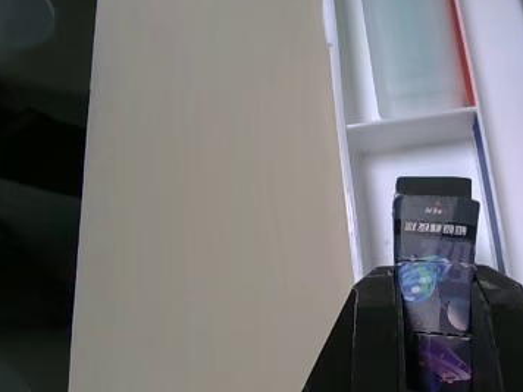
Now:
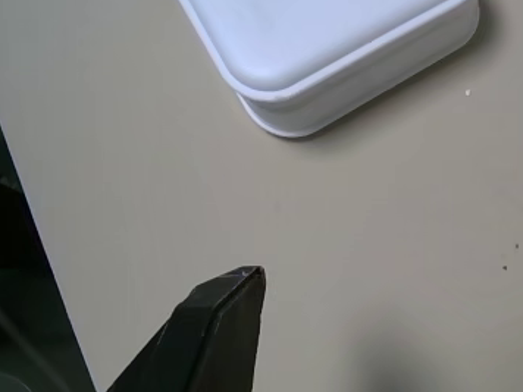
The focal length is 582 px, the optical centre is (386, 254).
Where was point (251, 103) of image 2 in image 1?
hidden
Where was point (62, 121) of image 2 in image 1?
[149, 213]
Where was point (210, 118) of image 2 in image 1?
[316, 287]
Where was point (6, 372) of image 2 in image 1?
[8, 364]
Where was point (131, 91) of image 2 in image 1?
[238, 212]
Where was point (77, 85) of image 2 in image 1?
[181, 176]
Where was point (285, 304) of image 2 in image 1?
out of view
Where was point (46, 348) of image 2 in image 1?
[58, 348]
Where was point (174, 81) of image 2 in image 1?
[291, 221]
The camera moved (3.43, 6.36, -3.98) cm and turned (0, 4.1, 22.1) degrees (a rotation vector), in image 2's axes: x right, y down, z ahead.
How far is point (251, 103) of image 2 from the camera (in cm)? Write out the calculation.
Same point in image 1: hidden, so can't triangulate
Depth: about 18.2 cm
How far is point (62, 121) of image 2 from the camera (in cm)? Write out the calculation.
Same point in image 1: (149, 213)
Lens distortion: small
Without the rotation = (149, 213) rotated by (0, -4.1, -22.1) degrees = (102, 315)
Shift in y = 315 - 121 = 194 px
Pixels from centre = 315 - 254 = 61 px
Depth = (focal length * move down - pixels from centre * move ahead) / shift = (582 * 6.36 - 61 * (-3.98)) / 194 = (3701.52 - (-242.78)) / 194 = 3944.3 / 194 = 20.3 cm
